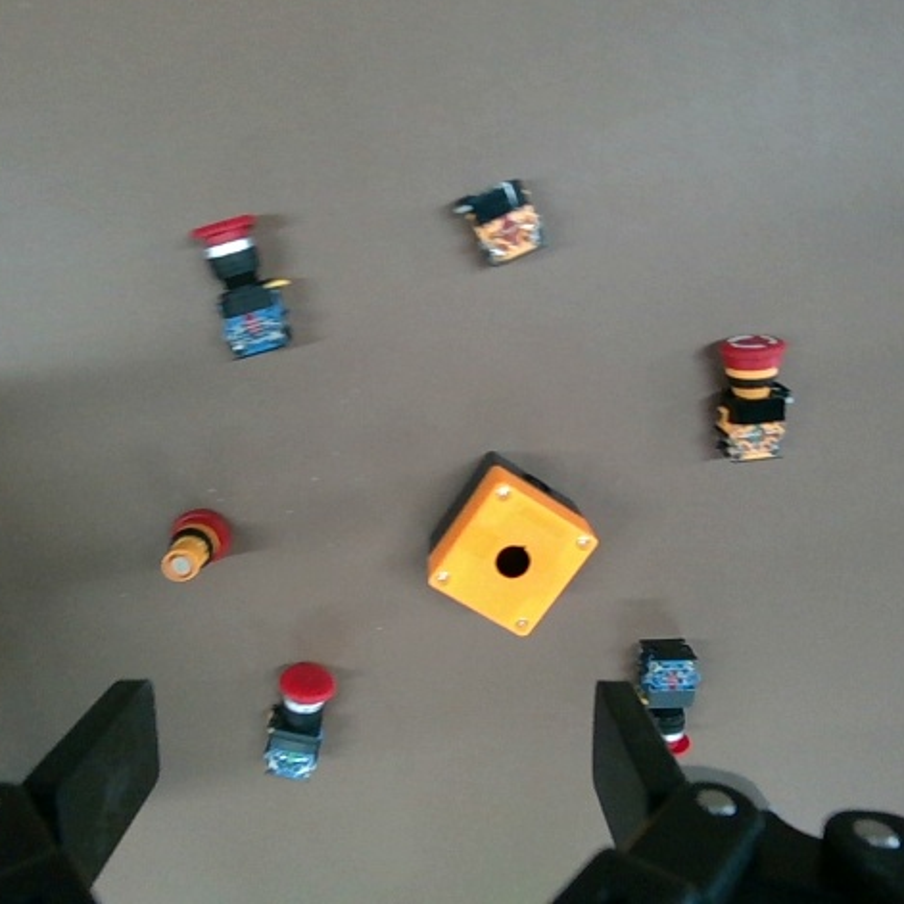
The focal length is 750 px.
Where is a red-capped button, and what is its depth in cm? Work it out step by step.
Pixel: (306, 682)
Edge pixels: (281, 683), (334, 683)
Size in pixels = 334 − 281 = 53 px
Physical size ≈ 3.7 cm
Distance from the camera = focal length × physical size ÷ size in pixels = 750 × 3.7 ÷ 53 = 52.4 cm
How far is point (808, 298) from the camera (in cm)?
46.4
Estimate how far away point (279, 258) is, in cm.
44.9
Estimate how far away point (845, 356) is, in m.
0.475
